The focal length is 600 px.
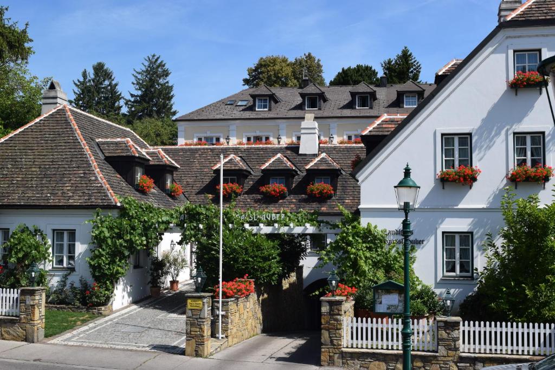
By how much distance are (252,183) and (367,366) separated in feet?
45.9

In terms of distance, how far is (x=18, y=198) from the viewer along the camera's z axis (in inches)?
887

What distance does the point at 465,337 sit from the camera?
14852 millimetres

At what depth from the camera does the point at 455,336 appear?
14.8 metres

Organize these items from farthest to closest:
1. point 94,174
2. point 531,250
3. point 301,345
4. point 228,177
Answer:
point 228,177
point 94,174
point 301,345
point 531,250

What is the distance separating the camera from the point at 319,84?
7281 cm

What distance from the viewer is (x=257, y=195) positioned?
27.1 metres

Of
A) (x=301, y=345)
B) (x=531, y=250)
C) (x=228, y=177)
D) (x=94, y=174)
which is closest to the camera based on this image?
(x=531, y=250)

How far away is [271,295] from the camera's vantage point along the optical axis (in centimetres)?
2319

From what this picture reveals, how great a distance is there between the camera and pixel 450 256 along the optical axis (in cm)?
1964

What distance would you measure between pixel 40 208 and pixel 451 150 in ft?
48.4

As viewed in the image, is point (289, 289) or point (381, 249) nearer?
point (381, 249)

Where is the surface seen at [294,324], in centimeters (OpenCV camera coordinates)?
(75, 628, 2727)

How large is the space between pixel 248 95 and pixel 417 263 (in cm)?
3573

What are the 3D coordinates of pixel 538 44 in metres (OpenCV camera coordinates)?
(8.32, -4.48, 19.27)

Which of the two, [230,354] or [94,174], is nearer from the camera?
[230,354]

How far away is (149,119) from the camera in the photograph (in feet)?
243

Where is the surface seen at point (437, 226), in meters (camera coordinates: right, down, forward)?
(5.23, 1.36, 19.72)

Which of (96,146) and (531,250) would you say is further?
(96,146)

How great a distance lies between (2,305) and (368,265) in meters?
11.1

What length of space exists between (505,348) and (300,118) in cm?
3515

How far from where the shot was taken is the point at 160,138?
67688 millimetres

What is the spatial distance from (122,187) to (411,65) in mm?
52731
